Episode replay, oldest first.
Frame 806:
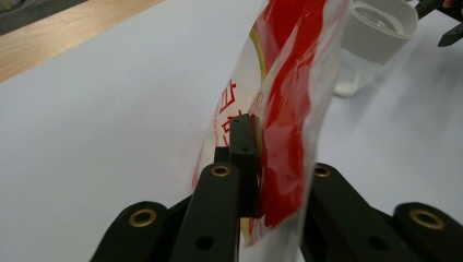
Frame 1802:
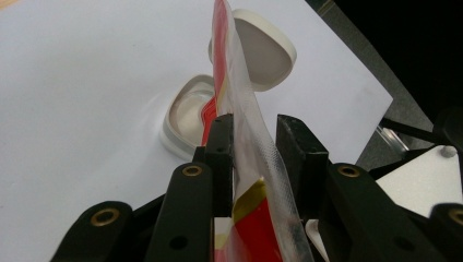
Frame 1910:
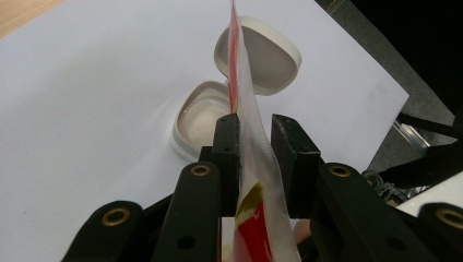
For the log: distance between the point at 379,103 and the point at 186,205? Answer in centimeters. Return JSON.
{"result_cm": 46.8}
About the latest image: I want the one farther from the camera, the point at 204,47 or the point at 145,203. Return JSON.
{"result": "point at 204,47"}
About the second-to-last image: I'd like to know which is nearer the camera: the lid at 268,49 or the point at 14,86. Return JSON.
{"result": "lid at 268,49"}
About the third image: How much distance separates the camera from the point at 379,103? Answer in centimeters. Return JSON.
{"result_cm": 42.9}
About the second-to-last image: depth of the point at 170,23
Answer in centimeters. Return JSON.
{"result_cm": 34.5}
